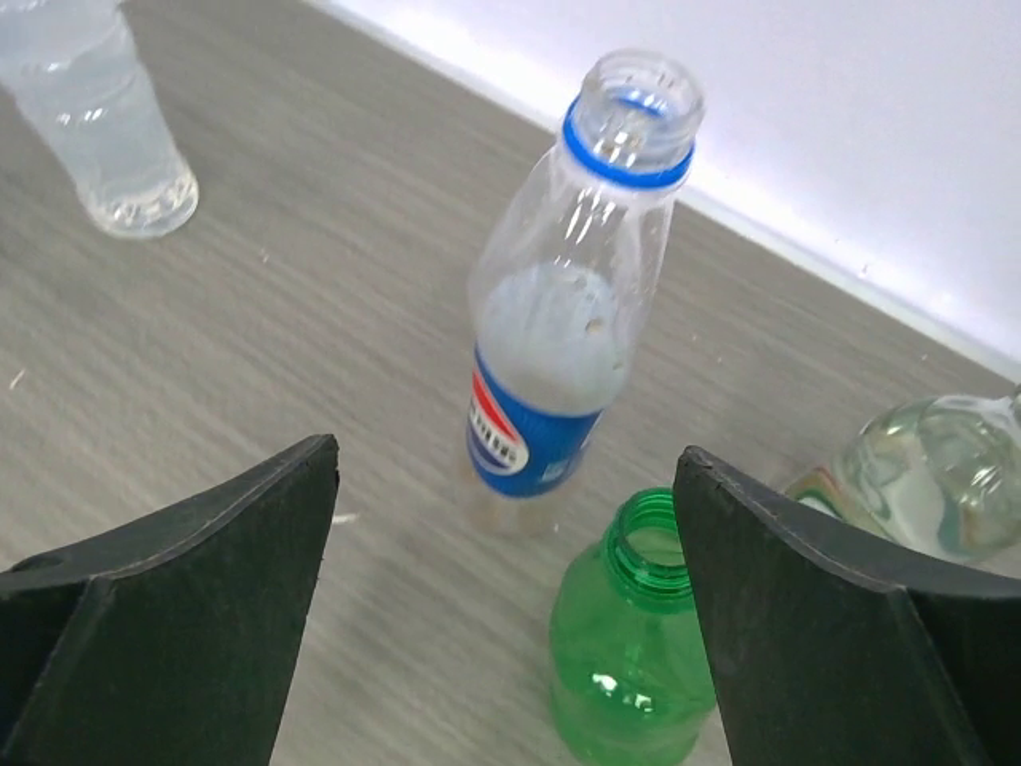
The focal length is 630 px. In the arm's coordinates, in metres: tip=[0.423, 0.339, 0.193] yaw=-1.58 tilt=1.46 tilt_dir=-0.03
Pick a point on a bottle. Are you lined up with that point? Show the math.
Bottle: pixel (562, 283)
Spot straight below the gripper: (463, 622)
Offset right in the picture ≈ 0.016 m
Offset up in the picture ≈ 0.048 m
Picture right, in the arm's axes = (cos(yaw), sin(yaw)) = (cos(-1.58), sin(-1.58)) = (-0.009, -1.000)
Picture up, in the arm's axes = (-sin(yaw), cos(yaw)) = (1.000, -0.009)
Move = offset right × picture right + offset up × picture up = 0.016 × (-0.009, -1.000) + 0.048 × (1.000, -0.009) = (0.048, -0.016) m
Target = tip + move = (0.423, 0.339) + (0.048, -0.016) = (0.471, 0.323) m
Distance to move = √(0.048² + (-0.016)²) = 0.051 m
Lined up (within 0.02 m)? 0.051 ≥ 0.02, so no
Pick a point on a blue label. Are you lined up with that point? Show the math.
Blue label: pixel (527, 450)
Spot straight below the gripper: (463, 622)
Offset right in the picture ≈ 0.016 m
Offset up in the picture ≈ 0.034 m
Picture right, in the arm's axes = (cos(yaw), sin(yaw)) = (cos(-1.58), sin(-1.58)) = (-0.009, -1.000)
Picture up, in the arm's axes = (-sin(yaw), cos(yaw)) = (1.000, -0.009)
Move = offset right × picture right + offset up × picture up = 0.016 × (-0.009, -1.000) + 0.034 × (1.000, -0.009) = (0.034, -0.016) m
Target = tip + move = (0.423, 0.339) + (0.034, -0.016) = (0.457, 0.323) m
Distance to move = √(0.034² + (-0.016)²) = 0.038 m
Lined up (within 0.02 m)? 0.038 ≥ 0.02, so no
